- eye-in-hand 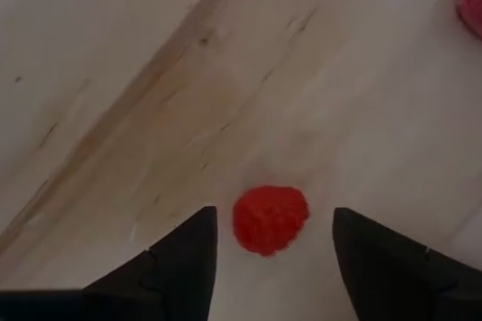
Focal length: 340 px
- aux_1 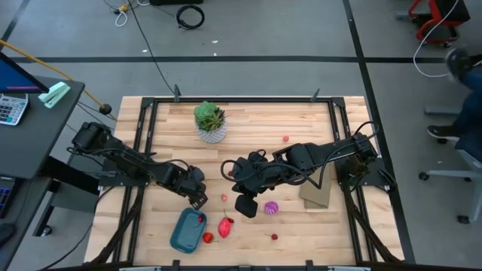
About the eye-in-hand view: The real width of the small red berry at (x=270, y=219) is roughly 24 millimeters.
